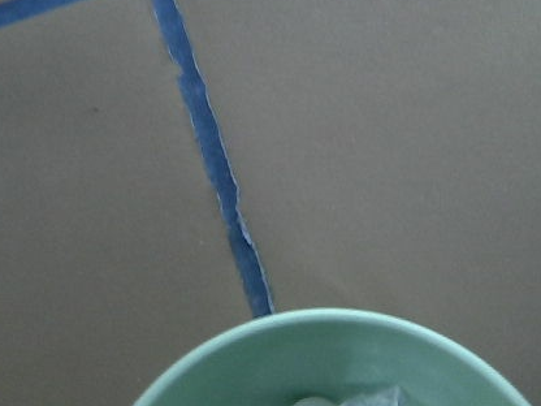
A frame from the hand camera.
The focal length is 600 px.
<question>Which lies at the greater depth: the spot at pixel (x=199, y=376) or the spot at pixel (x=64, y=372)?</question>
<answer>spot at pixel (x=64, y=372)</answer>
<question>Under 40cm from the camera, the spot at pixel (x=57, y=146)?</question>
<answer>yes</answer>
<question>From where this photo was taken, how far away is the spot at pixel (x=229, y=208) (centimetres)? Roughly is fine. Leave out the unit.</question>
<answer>22</answer>
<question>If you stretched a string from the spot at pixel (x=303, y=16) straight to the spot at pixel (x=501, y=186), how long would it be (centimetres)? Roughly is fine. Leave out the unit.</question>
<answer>10</answer>
